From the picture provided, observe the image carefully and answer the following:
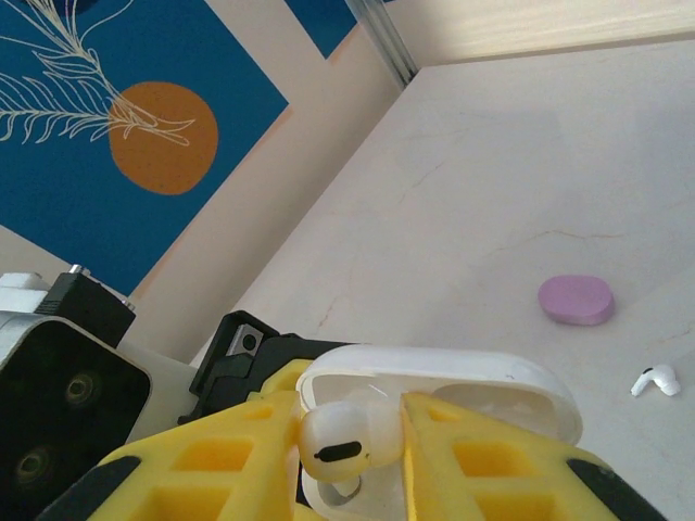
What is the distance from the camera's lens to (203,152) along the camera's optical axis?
0.667 metres

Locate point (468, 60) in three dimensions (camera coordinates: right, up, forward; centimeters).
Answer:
(21.6, 35.1, 74.3)

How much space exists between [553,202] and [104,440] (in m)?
0.475

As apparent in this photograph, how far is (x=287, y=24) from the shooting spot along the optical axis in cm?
69.5

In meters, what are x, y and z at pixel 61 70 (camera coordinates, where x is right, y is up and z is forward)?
(-0.360, 0.242, 0.536)

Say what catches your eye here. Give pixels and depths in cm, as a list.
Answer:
- pale purple pebble-shaped case [576, 301]: 36.8 cm
- white earbud [348, 434]: 7.9 cm

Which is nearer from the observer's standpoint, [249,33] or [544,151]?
[544,151]

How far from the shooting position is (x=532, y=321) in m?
0.405

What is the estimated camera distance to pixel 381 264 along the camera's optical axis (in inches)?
22.38

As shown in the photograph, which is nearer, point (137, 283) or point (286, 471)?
point (286, 471)

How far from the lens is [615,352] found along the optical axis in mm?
350

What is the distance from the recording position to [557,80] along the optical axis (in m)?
0.576

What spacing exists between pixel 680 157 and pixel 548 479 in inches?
19.02

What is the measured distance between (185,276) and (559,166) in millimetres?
568

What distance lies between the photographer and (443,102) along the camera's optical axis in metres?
0.702

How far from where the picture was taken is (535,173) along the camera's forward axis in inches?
19.90

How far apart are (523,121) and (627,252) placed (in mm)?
253

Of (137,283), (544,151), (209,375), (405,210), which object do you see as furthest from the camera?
(137,283)
